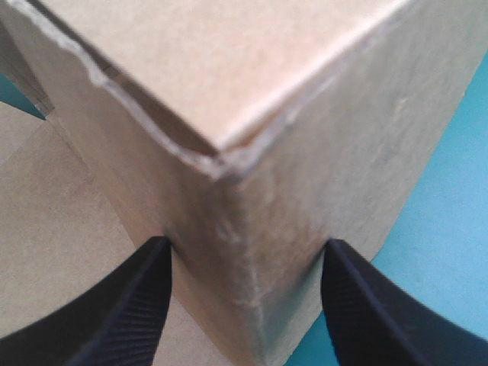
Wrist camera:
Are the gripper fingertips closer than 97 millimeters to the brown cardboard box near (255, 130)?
yes
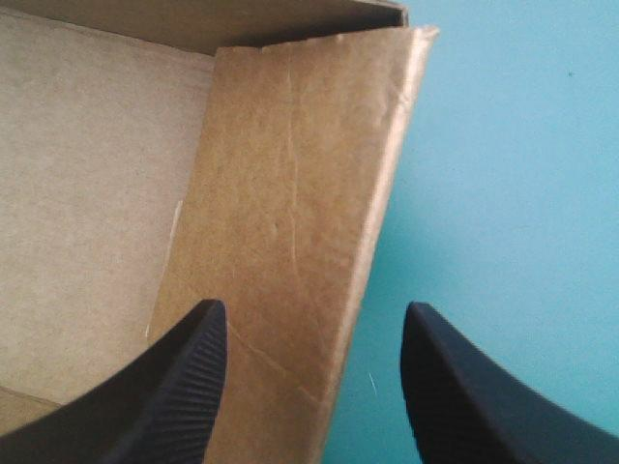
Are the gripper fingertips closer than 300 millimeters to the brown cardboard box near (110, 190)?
yes
